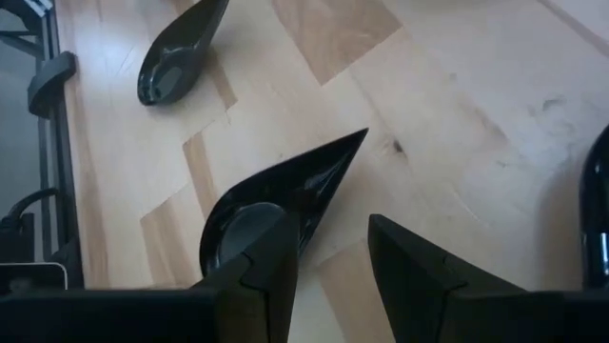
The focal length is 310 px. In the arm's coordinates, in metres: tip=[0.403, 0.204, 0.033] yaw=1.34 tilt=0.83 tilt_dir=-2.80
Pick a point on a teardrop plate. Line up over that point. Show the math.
Teardrop plate: at (295, 186)
Where the gripper would land: (358, 232)
Offset right in the picture ≈ -0.017 m
Offset up in the picture ≈ 0.016 m
Picture right, in the arm's axes = (cos(yaw), sin(yaw)) = (cos(1.34), sin(1.34)) = (0.229, 0.973)
Picture up, in the arm's axes = (-sin(yaw), cos(yaw)) = (-0.973, 0.229)
Move = offset right × picture right + offset up × picture up = -0.017 × (0.229, 0.973) + 0.016 × (-0.973, 0.229) = (-0.019, -0.013) m
Target = tip + move = (0.403, 0.204) + (-0.019, -0.013) = (0.384, 0.191) m
Distance to move = √((-0.019)² + (-0.013)²) = 0.023 m
Lined up already (within 0.02 m)? 0.023 ≥ 0.02, so no
